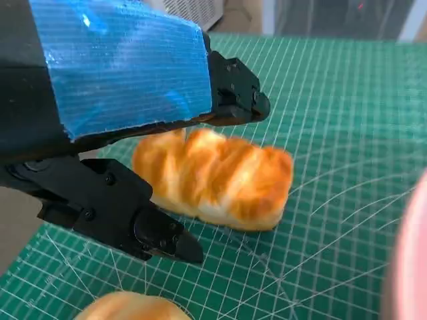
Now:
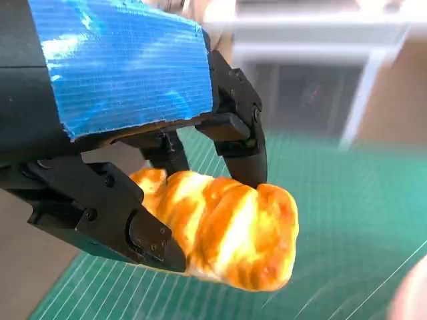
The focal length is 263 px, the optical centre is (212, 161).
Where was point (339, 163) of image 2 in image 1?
[380, 63]
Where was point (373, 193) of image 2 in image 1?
[420, 94]
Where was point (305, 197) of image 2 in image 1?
[333, 102]
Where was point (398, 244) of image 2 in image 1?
out of view
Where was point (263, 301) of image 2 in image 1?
hidden
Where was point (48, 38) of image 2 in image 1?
moved
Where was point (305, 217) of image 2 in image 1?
[331, 123]
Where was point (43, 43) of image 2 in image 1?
moved
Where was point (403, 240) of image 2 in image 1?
out of view
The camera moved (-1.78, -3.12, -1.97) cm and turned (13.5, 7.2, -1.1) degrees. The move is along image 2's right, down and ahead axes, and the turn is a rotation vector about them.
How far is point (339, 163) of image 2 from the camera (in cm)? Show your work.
Match in image 1: (380, 63)
Lens distortion: small
Without the rotation = (380, 63) rotated by (-13.5, -7.2, 1.1) degrees = (330, 136)
Shift in y = 136 − 163 = -27 px
Pixels from centre = 136 − 161 = -25 px
Depth = (focal length × move down − pixels from centre × move ahead) ÷ shift = (263 × (-3.12) − (-25) × (-1.97)) ÷ (-27) = (-820.56 − 49.25) ÷ (-27) = -869.81 ÷ (-27) = 32.2 cm
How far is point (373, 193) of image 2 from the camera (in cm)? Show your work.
Match in image 1: (420, 94)
Lens distortion: small
Without the rotation = (420, 94) rotated by (-13.5, -7.2, 1.1) degrees = (367, 163)
Shift in y = 163 − 193 = -30 px
Pixels from centre = 163 − 161 = 2 px
Depth = (focal length × move down − pixels from centre × move ahead) ÷ shift = (263 × (-3.12) − 2 × (-1.97)) ÷ (-30) = (-820.56 − (-3.94)) ÷ (-30) = -816.62 ÷ (-30) = 27.2 cm
